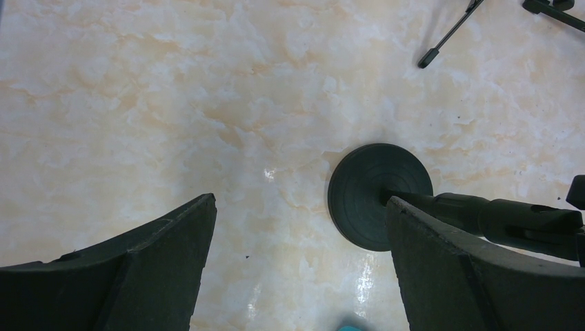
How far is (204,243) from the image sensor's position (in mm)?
134

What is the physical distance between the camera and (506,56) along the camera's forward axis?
0.334m

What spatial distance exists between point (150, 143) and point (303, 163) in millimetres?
147

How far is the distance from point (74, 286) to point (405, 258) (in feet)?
0.350

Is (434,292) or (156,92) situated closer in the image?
(434,292)

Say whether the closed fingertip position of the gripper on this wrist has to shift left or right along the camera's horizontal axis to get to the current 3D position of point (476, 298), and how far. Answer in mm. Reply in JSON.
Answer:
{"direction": "right", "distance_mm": 43}

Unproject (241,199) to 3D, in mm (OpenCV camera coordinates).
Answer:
(-54, 33, 290)

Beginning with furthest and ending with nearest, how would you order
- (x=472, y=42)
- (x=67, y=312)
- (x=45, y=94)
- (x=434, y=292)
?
(x=472, y=42) > (x=45, y=94) > (x=434, y=292) > (x=67, y=312)

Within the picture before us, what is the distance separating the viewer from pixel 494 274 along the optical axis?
6.5 cm

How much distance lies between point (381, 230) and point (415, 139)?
0.342 ft

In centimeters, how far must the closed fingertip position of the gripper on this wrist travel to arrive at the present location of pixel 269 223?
15.2

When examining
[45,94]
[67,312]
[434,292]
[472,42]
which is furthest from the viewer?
[472,42]

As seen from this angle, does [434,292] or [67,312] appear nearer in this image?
[67,312]

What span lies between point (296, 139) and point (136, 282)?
0.754 feet

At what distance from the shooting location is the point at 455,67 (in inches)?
12.79

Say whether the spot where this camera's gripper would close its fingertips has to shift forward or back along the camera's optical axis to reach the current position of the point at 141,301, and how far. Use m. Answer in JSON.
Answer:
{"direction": "back", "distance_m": 0.067}

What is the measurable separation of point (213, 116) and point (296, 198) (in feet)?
0.374

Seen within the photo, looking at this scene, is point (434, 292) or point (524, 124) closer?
point (434, 292)

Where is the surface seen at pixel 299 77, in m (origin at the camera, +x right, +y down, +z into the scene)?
(0.002, -0.088, 0.299)

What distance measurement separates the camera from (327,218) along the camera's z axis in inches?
11.90

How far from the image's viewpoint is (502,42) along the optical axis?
334 millimetres

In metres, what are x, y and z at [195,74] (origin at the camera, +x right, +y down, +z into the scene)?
(-0.097, -0.088, 0.284)

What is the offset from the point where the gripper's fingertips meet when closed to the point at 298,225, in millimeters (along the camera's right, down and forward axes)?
(1, 40, 149)

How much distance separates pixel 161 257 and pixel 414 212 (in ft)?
0.302

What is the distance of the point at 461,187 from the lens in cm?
32.5

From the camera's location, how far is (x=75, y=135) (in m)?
0.268

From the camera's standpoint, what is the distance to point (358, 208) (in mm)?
290
